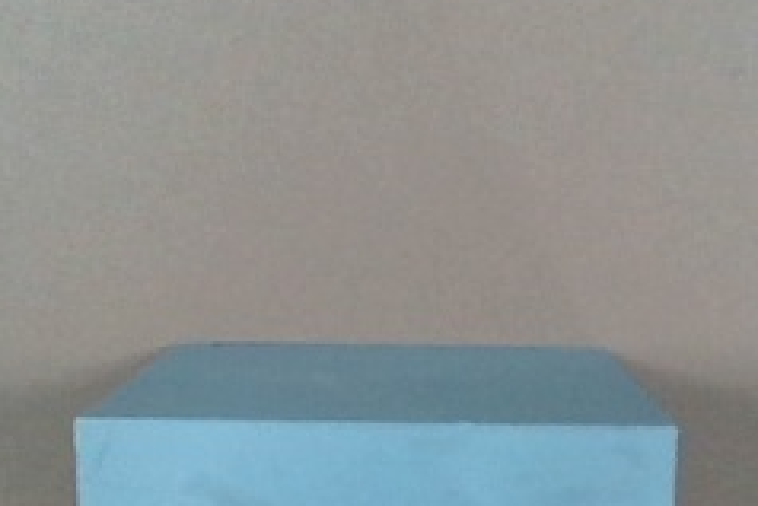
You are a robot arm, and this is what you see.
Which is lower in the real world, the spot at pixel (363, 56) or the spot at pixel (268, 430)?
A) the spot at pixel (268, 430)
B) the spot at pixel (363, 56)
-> B)
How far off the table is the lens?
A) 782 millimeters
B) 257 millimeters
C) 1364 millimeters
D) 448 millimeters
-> B)
